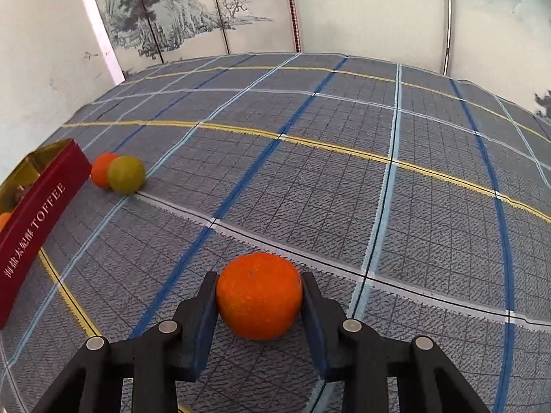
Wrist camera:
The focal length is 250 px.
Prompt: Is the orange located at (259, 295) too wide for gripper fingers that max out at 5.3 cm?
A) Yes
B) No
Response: B

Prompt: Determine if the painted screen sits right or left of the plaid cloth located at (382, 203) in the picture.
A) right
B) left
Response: B

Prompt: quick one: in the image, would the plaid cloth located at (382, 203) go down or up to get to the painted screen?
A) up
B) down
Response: A

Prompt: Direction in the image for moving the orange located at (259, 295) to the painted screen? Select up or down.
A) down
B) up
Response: B

